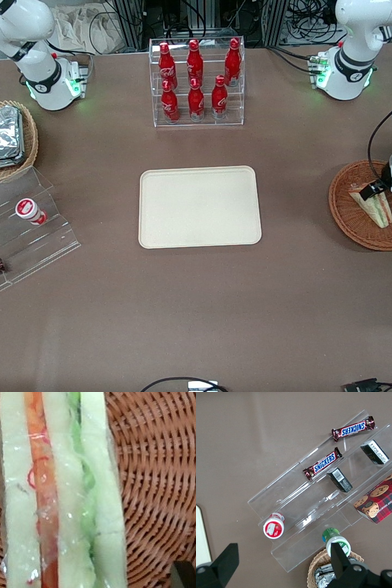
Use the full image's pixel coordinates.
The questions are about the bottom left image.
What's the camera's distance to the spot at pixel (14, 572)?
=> The spot at pixel (14, 572) is at a depth of 5.7 inches.
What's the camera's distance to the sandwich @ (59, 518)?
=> The sandwich @ (59, 518) is at a depth of 5.9 inches.
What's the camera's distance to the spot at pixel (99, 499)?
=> The spot at pixel (99, 499) is at a depth of 6.3 inches.
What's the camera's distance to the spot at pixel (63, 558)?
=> The spot at pixel (63, 558) is at a depth of 5.8 inches.
